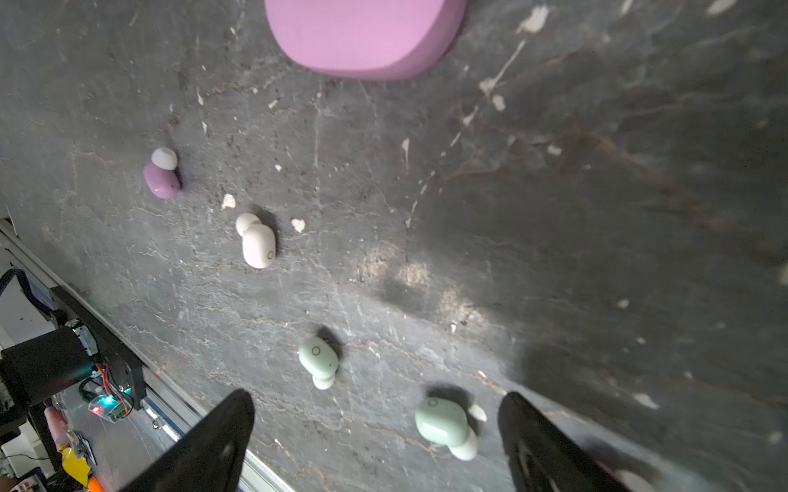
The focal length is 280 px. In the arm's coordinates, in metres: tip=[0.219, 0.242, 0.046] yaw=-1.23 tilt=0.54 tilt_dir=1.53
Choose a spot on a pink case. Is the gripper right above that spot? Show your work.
Pink case: at (373, 39)
Where the gripper would land: (412, 346)
Offset right in the image ≈ -0.003 m
Offset up in the image ≈ 0.104 m
Image right, in the arm's axes = (cos(yaw), sin(yaw)) = (cos(-1.23), sin(-1.23)) = (0.334, -0.942)
Image up, in the arm's axes = (-sin(yaw), cos(yaw)) = (0.942, 0.334)
Move = offset right * image right + offset up * image up = -0.003 * (0.334, -0.942) + 0.104 * (0.942, 0.334) = (0.097, 0.038) m
New position = tip + move = (0.219, 0.242) + (0.097, 0.038) = (0.316, 0.280) m
Distance to move = sqrt(0.097^2 + 0.038^2) = 0.104 m
Lined up (within 0.02 m)? 0.104 >= 0.02, so no
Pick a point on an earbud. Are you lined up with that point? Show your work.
Earbud: at (441, 419)
Where the gripper would land: (412, 346)
Offset right in the image ≈ 0.017 m
Offset up in the image ≈ -0.021 m
Image right, in the arm's axes = (cos(yaw), sin(yaw)) = (cos(-1.23), sin(-1.23)) = (0.334, -0.942)
Image up, in the arm's axes = (-sin(yaw), cos(yaw)) = (0.942, 0.334)
Move = offset right * image right + offset up * image up = 0.017 * (0.334, -0.942) + (-0.021) * (0.942, 0.334) = (-0.014, -0.023) m
New position = tip + move = (0.219, 0.242) + (-0.014, -0.023) = (0.205, 0.219) m
Distance to move = sqrt((-0.014)^2 + (-0.023)^2) = 0.027 m
Lined up (within 0.02 m)? 0.027 >= 0.02, so no
